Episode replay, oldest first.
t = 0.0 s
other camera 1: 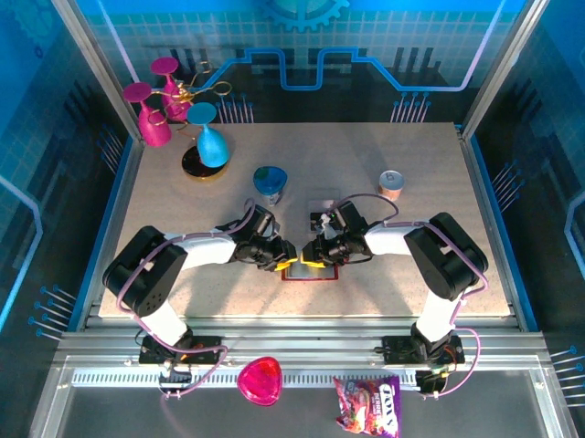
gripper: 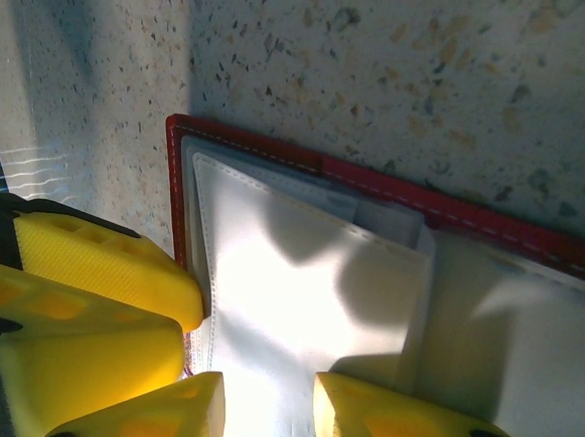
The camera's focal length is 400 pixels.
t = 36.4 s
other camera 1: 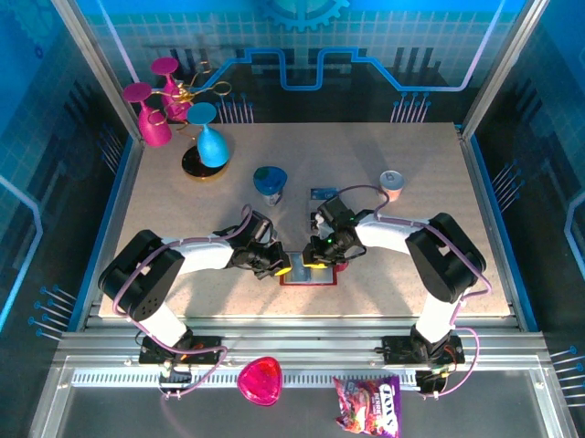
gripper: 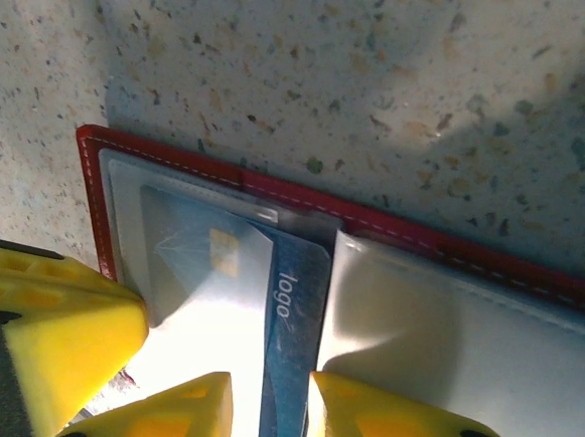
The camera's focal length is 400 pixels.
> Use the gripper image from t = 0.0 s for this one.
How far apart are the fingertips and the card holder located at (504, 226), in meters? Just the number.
0.062
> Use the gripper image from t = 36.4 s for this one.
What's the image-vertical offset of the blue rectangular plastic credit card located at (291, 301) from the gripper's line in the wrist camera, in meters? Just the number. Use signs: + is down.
-0.021
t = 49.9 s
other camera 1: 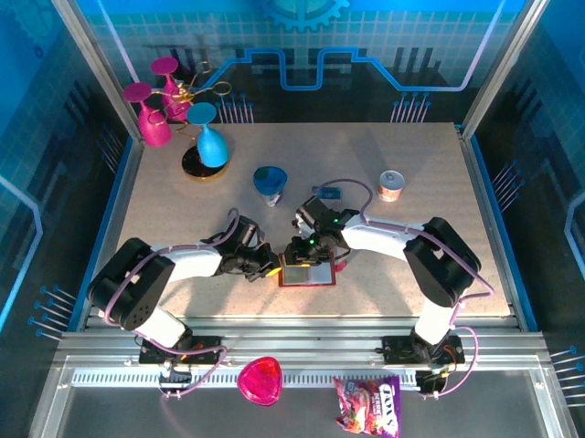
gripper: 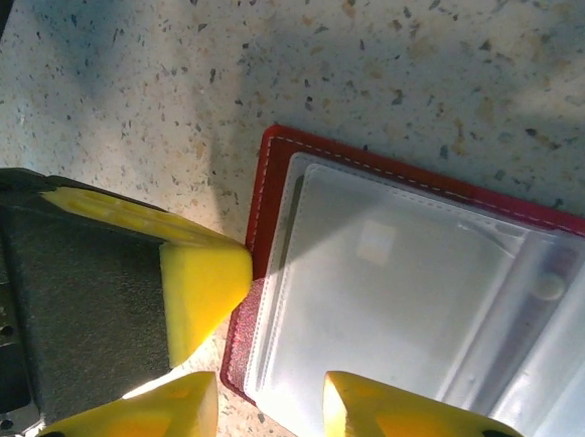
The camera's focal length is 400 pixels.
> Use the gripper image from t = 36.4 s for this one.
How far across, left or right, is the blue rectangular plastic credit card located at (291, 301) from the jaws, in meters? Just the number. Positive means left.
-0.005
